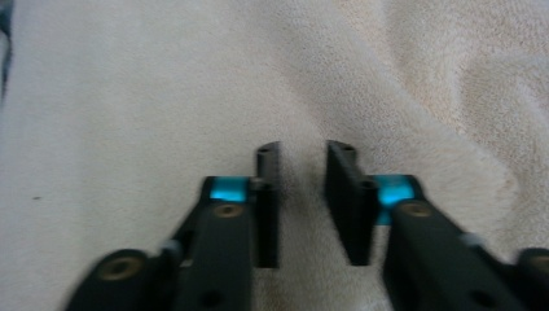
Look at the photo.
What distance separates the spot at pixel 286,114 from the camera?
16.1 centimeters
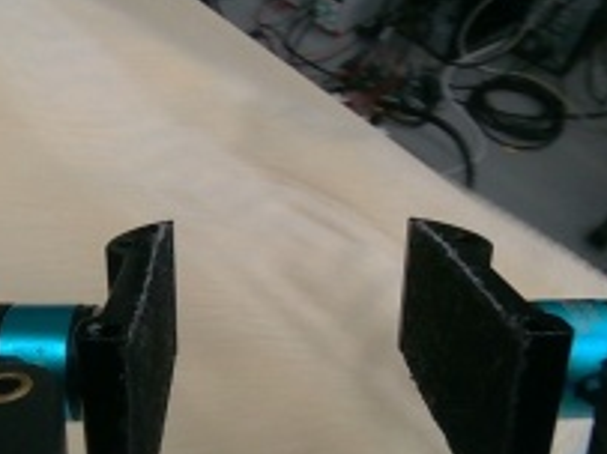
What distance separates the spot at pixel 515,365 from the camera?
7.7 centimeters
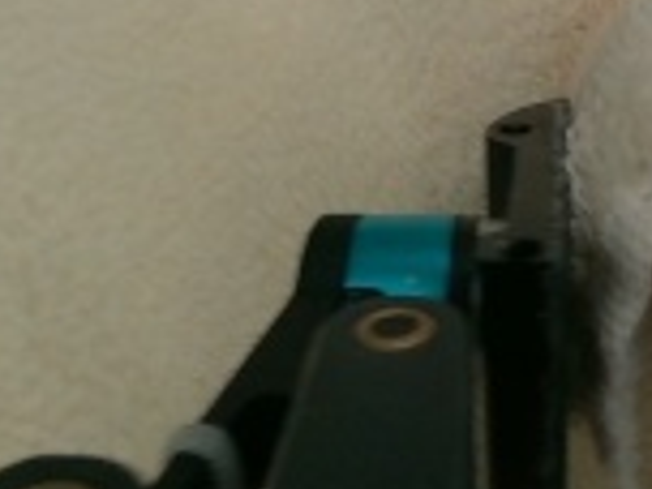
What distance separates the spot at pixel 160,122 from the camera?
12.4 centimeters
